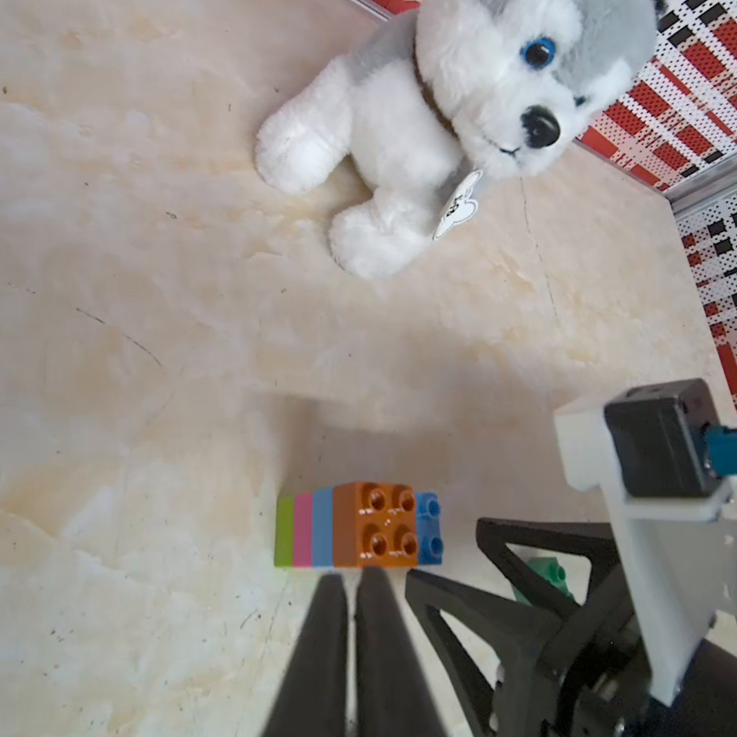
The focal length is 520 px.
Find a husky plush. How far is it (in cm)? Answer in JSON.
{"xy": [482, 77], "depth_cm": 24.6}
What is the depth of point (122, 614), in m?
0.222
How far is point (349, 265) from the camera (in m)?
0.352
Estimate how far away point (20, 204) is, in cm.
25.3
